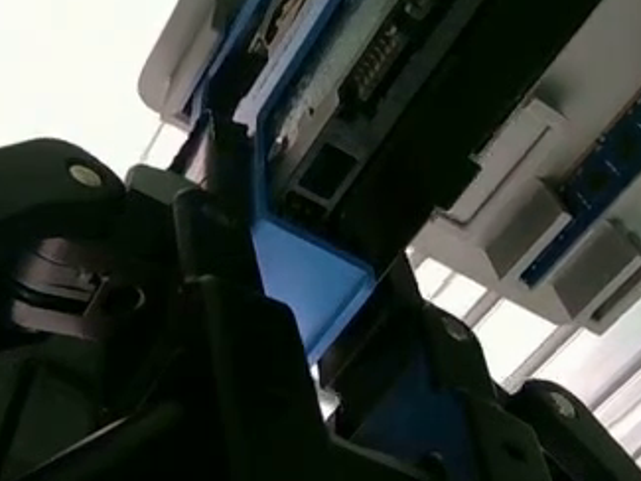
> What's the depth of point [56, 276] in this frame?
Roughly 10.1 centimeters.
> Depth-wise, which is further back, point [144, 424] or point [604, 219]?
Point [604, 219].
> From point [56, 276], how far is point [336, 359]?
Roughly 5.4 centimeters.
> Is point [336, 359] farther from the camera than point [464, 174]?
Yes.
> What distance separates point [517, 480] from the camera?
Roughly 9.1 centimeters.
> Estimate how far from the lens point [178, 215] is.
Roughly 11.2 centimeters.
